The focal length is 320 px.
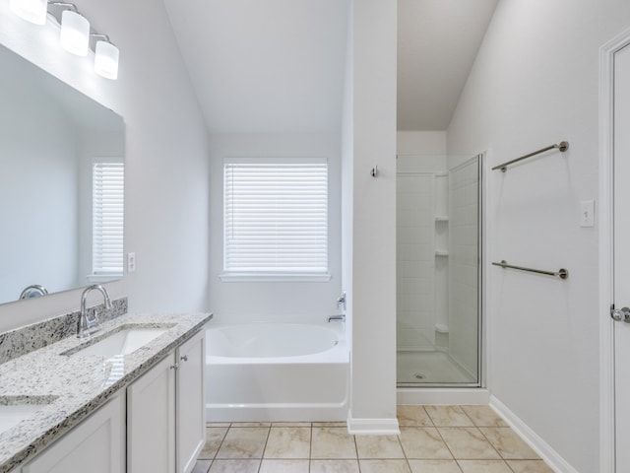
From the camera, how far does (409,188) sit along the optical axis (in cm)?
259

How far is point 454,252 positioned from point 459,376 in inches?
38.4

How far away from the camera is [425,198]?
2.61 metres

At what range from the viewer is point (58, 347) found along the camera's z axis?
4.17 ft

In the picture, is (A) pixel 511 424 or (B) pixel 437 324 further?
(B) pixel 437 324

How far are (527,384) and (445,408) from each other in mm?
616

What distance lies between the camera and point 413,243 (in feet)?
8.53

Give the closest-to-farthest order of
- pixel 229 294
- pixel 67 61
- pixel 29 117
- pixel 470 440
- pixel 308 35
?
pixel 29 117, pixel 67 61, pixel 470 440, pixel 308 35, pixel 229 294

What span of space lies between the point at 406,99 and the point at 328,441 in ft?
9.11

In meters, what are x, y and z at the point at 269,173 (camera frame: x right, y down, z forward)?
(-0.47, -0.64, 3.32)

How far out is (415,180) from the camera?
8.49 ft

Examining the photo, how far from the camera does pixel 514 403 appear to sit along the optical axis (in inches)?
85.4

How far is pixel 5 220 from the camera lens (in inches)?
45.0

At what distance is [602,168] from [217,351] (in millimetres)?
2959

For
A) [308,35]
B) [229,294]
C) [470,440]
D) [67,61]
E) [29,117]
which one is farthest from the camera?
[229,294]

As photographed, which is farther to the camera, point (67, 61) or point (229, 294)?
point (229, 294)

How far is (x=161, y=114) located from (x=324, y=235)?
1777mm

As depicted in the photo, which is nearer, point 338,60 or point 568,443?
point 568,443

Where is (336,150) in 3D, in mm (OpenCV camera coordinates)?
(215, -876, 3293)

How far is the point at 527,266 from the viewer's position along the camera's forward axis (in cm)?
205

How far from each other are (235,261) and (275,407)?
1532mm

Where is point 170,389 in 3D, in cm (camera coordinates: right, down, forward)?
(-60, 63, 134)

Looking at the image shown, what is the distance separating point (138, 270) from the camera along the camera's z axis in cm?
197
